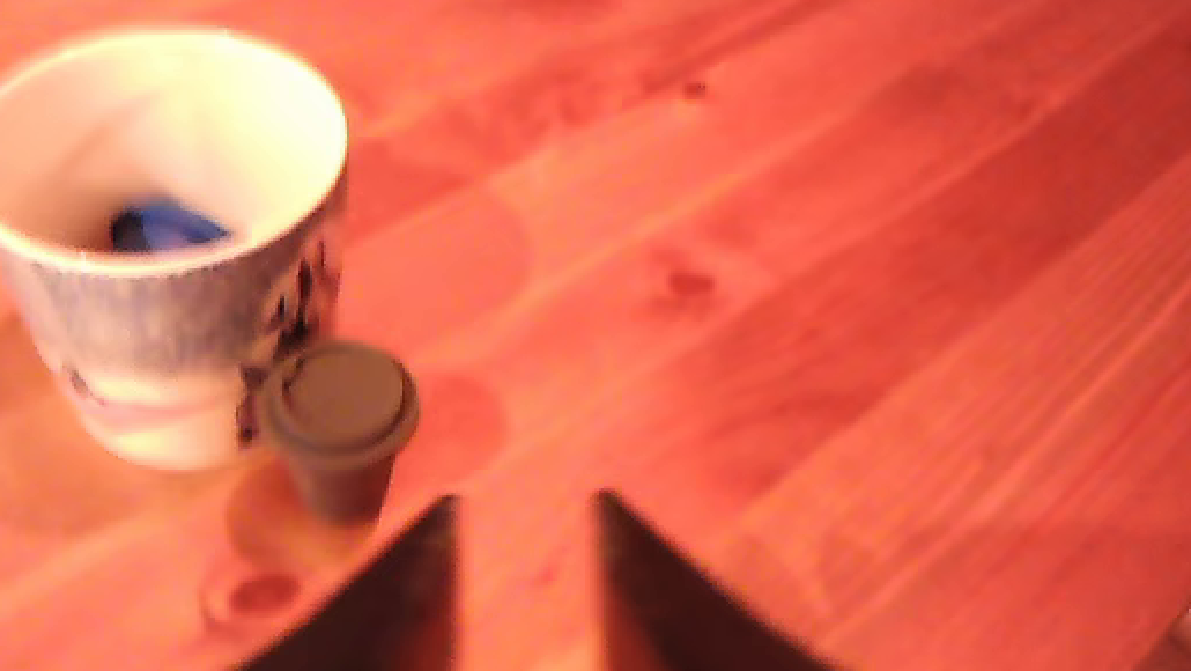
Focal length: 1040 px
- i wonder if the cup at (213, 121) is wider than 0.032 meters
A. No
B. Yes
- B. Yes
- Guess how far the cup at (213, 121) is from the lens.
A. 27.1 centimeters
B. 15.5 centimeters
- A. 27.1 centimeters
